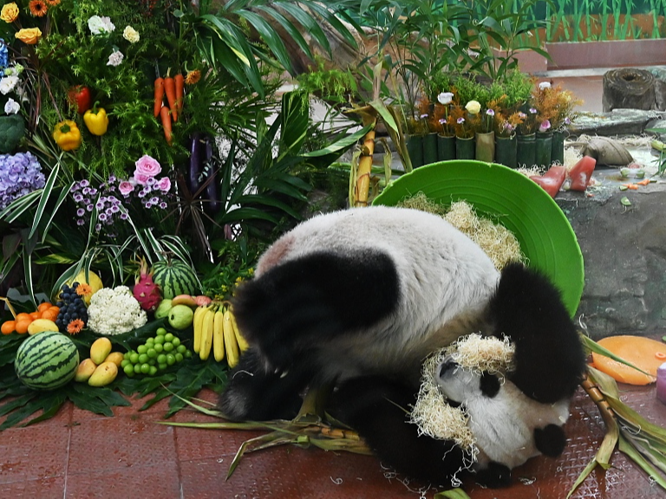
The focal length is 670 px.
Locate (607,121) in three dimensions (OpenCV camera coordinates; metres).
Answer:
(1.50, -0.70, 3.78)

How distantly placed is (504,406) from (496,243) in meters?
0.74

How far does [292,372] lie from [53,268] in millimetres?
1603

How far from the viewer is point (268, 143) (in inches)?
122

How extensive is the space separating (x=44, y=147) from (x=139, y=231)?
56 cm

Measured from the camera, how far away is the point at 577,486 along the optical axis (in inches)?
74.5

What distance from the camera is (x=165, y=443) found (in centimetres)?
214

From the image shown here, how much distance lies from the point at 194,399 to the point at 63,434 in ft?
1.49

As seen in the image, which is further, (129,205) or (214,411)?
(129,205)

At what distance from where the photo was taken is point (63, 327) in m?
2.67

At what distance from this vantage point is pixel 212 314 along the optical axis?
2.61 m

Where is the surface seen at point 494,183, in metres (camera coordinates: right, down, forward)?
(0.57, -0.23, 2.41)

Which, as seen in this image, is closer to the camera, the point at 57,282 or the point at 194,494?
the point at 194,494

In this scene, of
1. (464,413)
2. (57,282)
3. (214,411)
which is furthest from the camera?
(57,282)

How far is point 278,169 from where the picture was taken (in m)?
3.08

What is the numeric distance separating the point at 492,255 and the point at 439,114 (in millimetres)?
870

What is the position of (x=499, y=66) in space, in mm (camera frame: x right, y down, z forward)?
(869, -963, 3575)

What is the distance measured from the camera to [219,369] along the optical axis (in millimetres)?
2537

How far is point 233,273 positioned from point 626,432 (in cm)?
160

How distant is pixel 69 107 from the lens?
2902mm

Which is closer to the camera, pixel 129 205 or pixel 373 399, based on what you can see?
pixel 373 399

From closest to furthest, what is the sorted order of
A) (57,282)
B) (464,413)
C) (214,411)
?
(464,413), (214,411), (57,282)

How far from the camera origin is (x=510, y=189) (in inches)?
94.1
